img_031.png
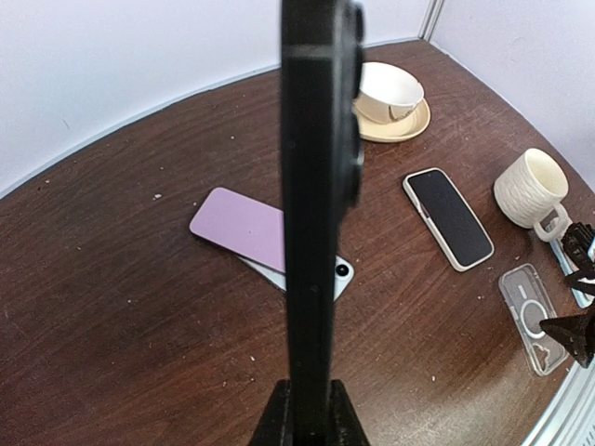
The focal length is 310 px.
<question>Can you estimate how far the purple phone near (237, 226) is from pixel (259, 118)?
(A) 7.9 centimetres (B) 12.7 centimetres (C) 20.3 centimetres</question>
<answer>C</answer>
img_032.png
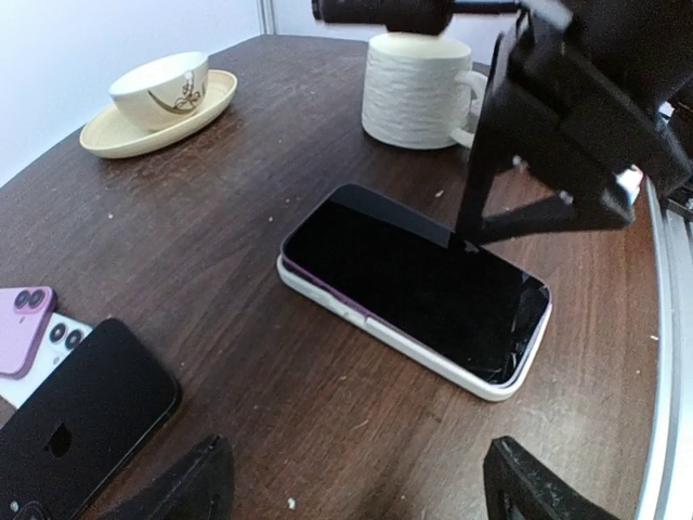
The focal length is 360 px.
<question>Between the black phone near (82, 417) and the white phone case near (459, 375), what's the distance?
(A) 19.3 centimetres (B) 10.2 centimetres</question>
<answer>A</answer>
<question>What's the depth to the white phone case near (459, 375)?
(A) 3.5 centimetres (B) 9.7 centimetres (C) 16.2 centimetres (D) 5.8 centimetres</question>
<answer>C</answer>
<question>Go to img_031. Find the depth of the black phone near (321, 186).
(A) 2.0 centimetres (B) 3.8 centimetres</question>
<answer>B</answer>
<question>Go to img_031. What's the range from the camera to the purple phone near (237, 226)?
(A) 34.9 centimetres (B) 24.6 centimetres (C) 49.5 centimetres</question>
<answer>A</answer>
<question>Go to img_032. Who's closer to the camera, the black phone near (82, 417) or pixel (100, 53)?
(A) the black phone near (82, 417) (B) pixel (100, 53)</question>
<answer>A</answer>
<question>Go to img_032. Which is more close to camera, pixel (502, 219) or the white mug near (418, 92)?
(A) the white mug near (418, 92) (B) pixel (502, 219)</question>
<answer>B</answer>
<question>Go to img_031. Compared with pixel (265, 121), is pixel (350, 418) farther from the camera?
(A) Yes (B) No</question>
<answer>B</answer>
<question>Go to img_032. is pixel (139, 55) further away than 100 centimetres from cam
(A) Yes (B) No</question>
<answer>B</answer>
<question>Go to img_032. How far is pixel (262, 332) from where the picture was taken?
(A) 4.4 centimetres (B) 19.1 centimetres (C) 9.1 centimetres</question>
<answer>B</answer>
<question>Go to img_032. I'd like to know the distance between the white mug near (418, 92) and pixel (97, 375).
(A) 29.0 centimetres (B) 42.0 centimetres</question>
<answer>A</answer>
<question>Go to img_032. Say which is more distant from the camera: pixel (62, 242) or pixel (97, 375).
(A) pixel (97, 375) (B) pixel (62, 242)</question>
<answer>B</answer>
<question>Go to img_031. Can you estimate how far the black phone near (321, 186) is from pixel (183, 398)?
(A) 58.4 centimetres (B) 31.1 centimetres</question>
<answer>B</answer>
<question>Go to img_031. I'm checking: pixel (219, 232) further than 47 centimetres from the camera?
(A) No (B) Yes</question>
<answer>A</answer>
